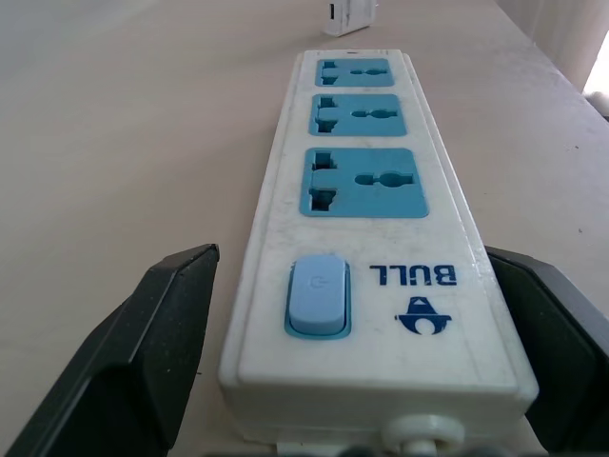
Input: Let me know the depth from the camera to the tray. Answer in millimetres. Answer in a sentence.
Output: I can't see the tray here.
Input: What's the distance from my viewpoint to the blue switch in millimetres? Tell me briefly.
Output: Estimated at 74 mm.
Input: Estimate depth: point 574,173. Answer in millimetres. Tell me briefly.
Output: Maybe 162 mm.
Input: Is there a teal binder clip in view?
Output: Nope
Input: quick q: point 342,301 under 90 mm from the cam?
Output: Yep
